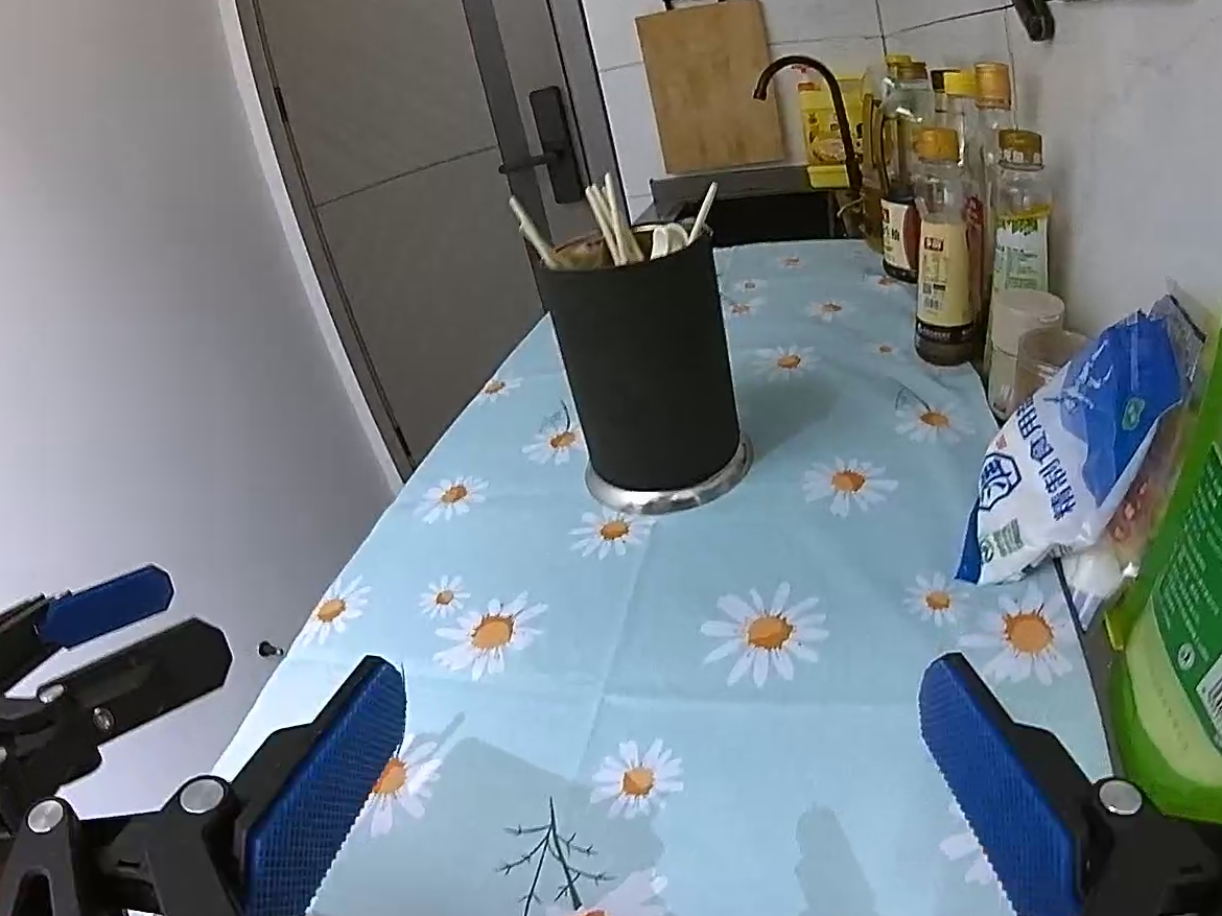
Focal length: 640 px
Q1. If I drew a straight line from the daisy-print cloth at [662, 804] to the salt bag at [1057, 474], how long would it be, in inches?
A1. 10.4 in

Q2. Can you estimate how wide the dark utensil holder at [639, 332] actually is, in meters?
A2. 0.102 m

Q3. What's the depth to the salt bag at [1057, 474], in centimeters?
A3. 30.1 cm

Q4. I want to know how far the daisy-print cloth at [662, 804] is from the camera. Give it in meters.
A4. 0.253 m

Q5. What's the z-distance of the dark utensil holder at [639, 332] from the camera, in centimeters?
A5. 35.7 cm

